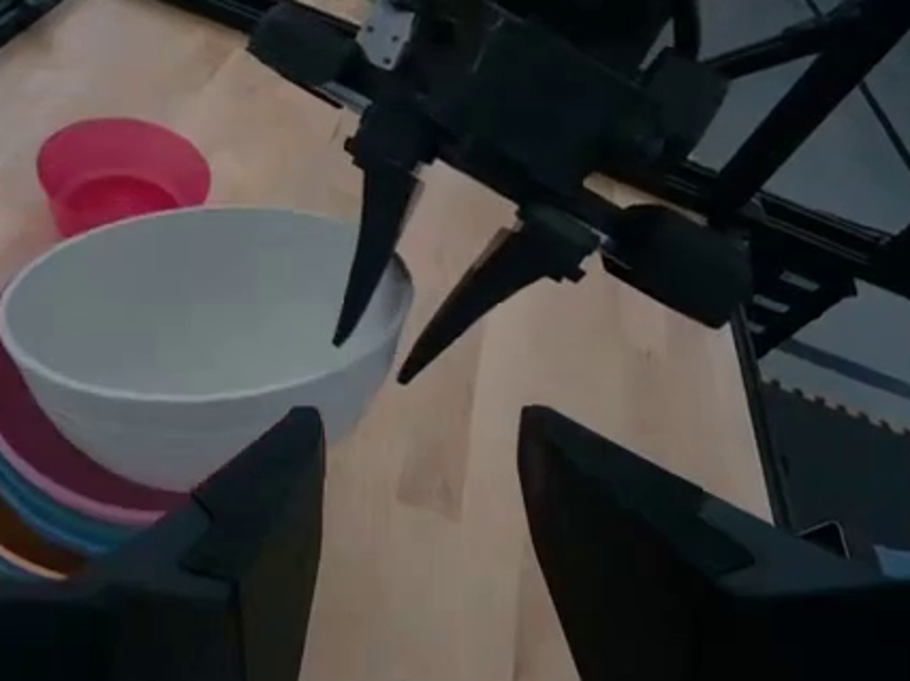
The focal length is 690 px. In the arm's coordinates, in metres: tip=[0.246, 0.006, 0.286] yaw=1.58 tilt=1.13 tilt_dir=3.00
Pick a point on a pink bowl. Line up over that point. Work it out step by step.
Pink bowl: pixel (28, 419)
Spot straight below the gripper: below the image
Gap right in the image ~ -0.093 m
Gap up in the image ~ 0.086 m
Image right, in the arm's axes = (cos(yaw), sin(yaw)) = (cos(1.58), sin(1.58)) = (-0.009, 1.000)
Image up, in the arm's axes = (-sin(yaw), cos(yaw)) = (-1.000, -0.009)
Move = gap right * image right + gap up * image up = -0.093 * (-0.009, 1.000) + 0.086 * (-1.000, -0.009) = (-0.085, -0.094) m
New position = tip + move = (0.246, 0.006) + (-0.085, -0.094) = (0.161, -0.088) m
Distance to move = sqrt((-0.085)**2 + (-0.094)**2) = 0.127 m
Lined up to begin with (within 0.02 m)? 0.127 >= 0.02, so no
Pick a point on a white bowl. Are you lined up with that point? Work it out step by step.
White bowl: pixel (191, 323)
Spot straight below the gripper: below the image
Gap right in the image ~ -0.045 m
Gap up in the image ~ 0.154 m
Image right, in the arm's axes = (cos(yaw), sin(yaw)) = (cos(1.58), sin(1.58)) = (-0.009, 1.000)
Image up, in the arm's axes = (-sin(yaw), cos(yaw)) = (-1.000, -0.009)
Move = gap right * image right + gap up * image up = -0.045 * (-0.009, 1.000) + 0.154 * (-1.000, -0.009) = (-0.154, -0.046) m
New position = tip + move = (0.246, 0.006) + (-0.154, -0.046) = (0.092, -0.040) m
Distance to move = sqrt((-0.154)**2 + (-0.046)**2) = 0.161 m
Lined up (within 0.02 m)? 0.161 >= 0.02, so no
